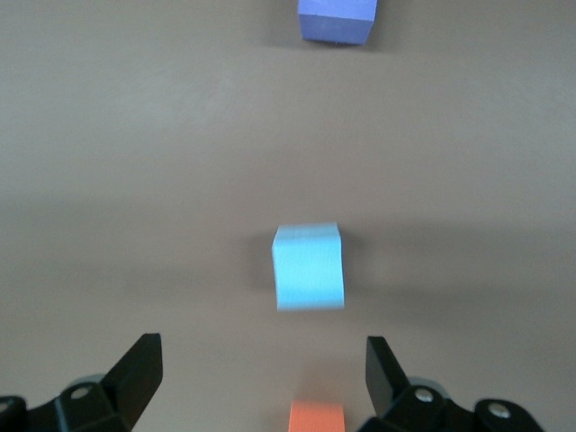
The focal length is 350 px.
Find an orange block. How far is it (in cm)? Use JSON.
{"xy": [317, 418], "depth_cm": 37.9}
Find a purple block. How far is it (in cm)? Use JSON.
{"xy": [336, 20], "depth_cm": 27.1}
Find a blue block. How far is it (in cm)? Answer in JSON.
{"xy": [308, 266], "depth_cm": 30.1}
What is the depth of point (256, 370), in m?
0.39
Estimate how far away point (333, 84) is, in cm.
32.9
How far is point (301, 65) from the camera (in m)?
0.33
